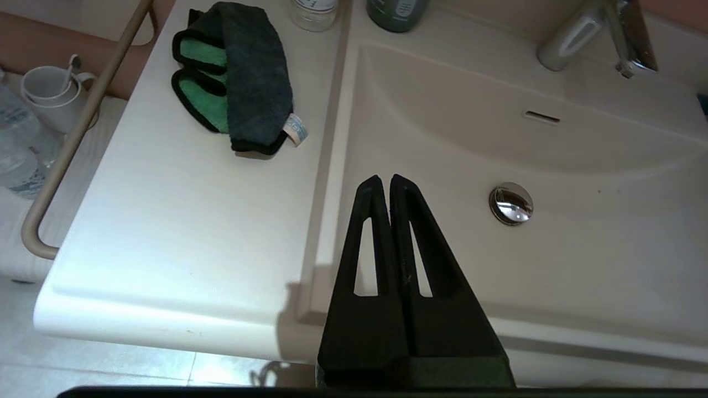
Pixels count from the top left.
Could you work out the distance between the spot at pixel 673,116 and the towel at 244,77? roughly 65.1 cm
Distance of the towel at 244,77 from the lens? roughly 39.4 cm
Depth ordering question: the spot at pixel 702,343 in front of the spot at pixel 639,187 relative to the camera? yes
